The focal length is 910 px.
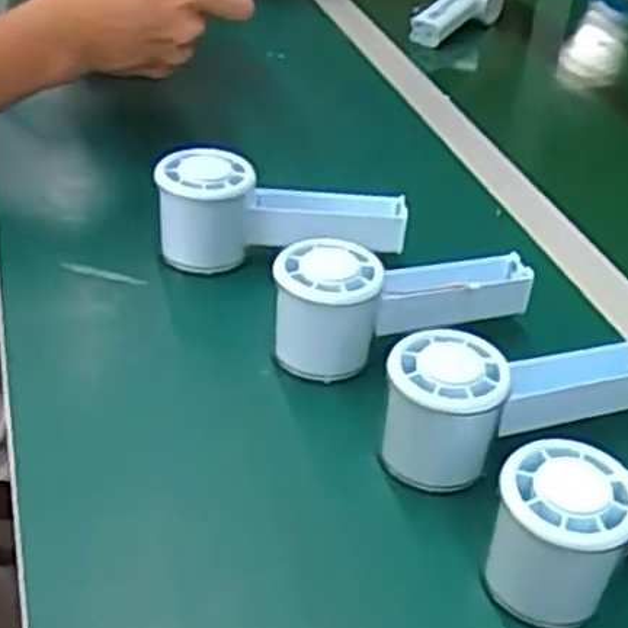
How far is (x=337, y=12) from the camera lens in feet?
3.384

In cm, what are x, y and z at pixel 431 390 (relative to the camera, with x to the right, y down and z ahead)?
(5.3, 3.5, 41.0)

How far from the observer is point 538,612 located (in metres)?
0.372

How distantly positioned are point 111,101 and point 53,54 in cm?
22.3

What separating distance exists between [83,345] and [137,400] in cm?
4.6

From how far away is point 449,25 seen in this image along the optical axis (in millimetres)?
979

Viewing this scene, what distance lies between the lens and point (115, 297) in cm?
55.8

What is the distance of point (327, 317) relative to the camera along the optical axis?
0.474 m

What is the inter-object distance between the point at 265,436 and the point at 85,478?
0.399ft

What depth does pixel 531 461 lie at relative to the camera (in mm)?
373

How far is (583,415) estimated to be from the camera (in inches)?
18.16

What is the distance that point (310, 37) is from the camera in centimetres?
87.6

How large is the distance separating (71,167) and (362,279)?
29.7cm

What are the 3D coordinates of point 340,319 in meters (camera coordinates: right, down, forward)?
(0.014, 0.003, 0.474)

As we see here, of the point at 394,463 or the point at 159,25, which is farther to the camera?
the point at 159,25

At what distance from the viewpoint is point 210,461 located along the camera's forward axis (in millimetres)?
578

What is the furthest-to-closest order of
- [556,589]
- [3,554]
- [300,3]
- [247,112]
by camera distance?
[3,554] > [300,3] > [247,112] > [556,589]

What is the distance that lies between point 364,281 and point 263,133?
394mm

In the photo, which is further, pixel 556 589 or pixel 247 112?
pixel 247 112

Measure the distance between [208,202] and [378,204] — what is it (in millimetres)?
107

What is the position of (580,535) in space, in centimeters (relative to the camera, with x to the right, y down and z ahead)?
(10.3, 8.6, 34.5)

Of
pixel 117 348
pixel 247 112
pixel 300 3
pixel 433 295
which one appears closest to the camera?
pixel 433 295
